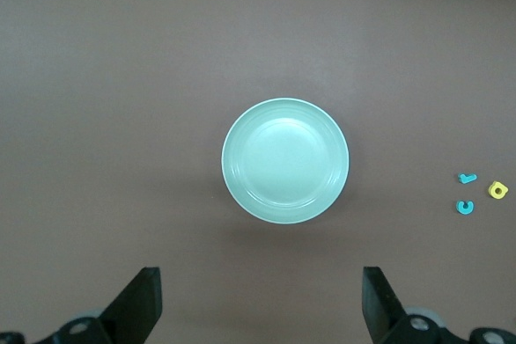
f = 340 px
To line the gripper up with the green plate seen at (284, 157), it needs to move 0.4 in right.
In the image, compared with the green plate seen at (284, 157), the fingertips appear lower.
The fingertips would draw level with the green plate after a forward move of 15.2 in.
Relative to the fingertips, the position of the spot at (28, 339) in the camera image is lower.
